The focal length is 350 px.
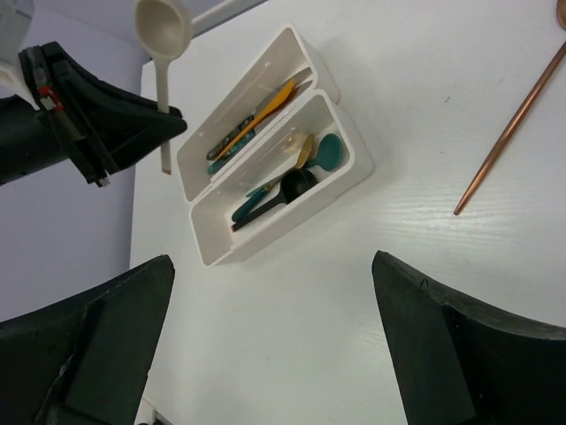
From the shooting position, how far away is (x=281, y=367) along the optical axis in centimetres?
45.1

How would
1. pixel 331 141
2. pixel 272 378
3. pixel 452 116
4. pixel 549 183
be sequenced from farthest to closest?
1. pixel 272 378
2. pixel 331 141
3. pixel 452 116
4. pixel 549 183

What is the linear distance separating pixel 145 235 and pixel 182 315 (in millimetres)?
203

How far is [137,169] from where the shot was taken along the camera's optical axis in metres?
0.754

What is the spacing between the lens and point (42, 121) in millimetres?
237

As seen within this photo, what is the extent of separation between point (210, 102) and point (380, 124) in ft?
1.060

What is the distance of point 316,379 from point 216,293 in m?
0.211

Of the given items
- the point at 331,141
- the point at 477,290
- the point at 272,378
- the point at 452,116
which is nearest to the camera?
the point at 477,290

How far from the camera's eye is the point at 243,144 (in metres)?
0.506

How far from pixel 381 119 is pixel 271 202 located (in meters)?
0.163

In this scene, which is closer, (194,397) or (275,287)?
(275,287)

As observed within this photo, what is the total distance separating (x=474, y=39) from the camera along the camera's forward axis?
12.38 inches

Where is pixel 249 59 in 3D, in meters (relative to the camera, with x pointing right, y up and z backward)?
(-0.053, 0.233, -0.523)

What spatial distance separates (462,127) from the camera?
31.8cm

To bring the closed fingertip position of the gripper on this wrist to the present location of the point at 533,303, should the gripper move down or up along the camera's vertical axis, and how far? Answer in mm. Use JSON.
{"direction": "down", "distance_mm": 51}

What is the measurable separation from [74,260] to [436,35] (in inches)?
28.81

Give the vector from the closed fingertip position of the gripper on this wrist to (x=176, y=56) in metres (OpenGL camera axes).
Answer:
(-0.079, 0.143, -0.120)

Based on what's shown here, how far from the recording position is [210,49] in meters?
0.591

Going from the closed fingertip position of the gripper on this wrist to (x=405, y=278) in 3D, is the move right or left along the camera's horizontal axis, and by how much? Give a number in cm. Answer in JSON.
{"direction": "right", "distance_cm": 4.3}

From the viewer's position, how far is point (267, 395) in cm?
46.5

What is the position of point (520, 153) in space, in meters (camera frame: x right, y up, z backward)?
(0.196, 0.051, -0.287)

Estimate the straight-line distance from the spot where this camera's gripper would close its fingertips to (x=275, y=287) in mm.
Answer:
326

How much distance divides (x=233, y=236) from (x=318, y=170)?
180mm

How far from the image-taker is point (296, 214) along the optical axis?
396mm

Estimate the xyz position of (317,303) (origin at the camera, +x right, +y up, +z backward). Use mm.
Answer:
(39, -105, -418)

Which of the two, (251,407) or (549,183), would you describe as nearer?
(549,183)

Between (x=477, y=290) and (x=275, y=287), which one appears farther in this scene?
(x=275, y=287)
